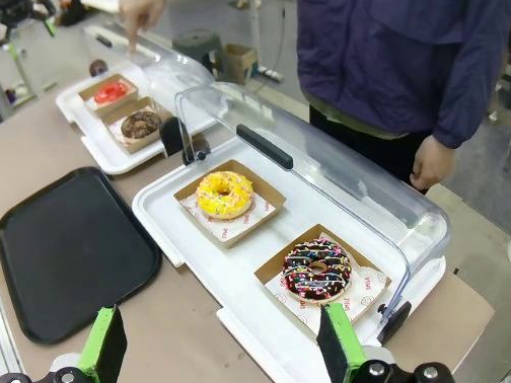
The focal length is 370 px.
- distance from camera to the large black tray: 58.6cm.
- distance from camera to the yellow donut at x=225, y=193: 61.0cm.
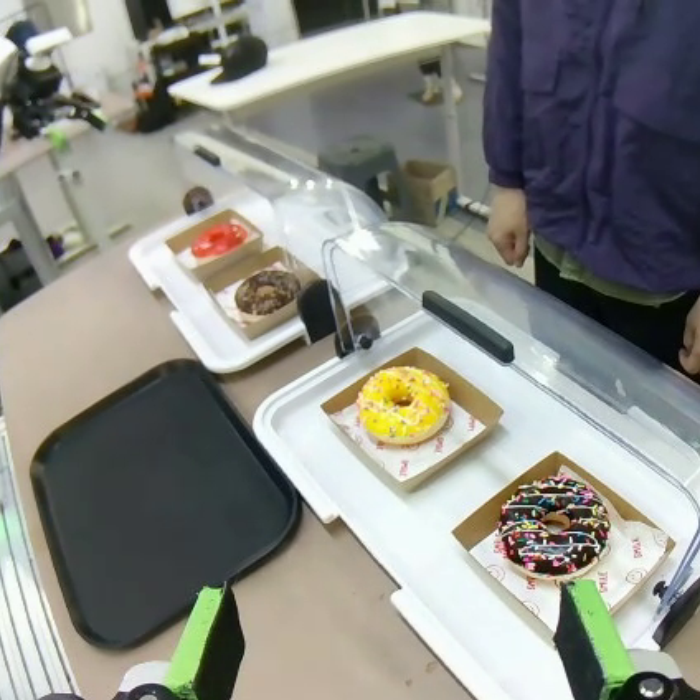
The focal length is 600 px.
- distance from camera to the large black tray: 58.7cm.
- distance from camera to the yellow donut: 61.0cm.
